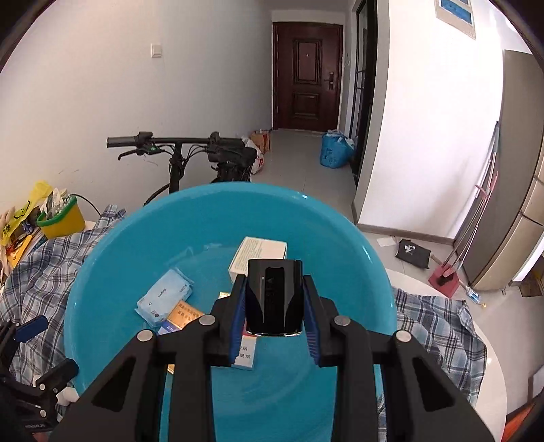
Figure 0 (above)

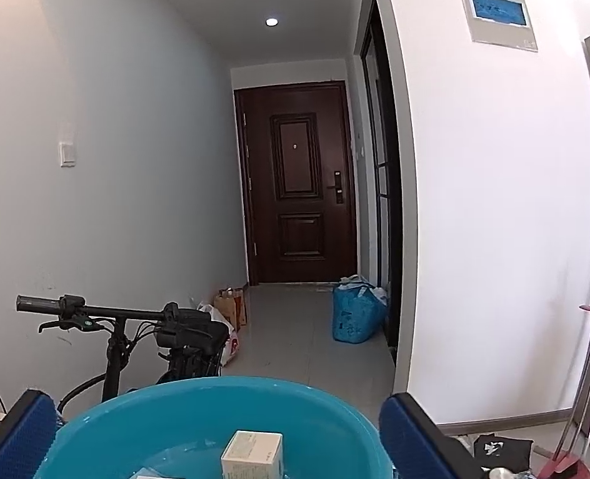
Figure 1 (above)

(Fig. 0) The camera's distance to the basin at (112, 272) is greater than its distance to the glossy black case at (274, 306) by 11 centimetres.
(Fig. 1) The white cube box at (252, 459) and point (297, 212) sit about 387 centimetres from each other.
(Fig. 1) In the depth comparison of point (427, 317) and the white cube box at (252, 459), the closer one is the white cube box at (252, 459).
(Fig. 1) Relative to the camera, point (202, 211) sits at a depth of 283 centimetres.
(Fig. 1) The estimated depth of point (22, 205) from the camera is 100 centimetres.
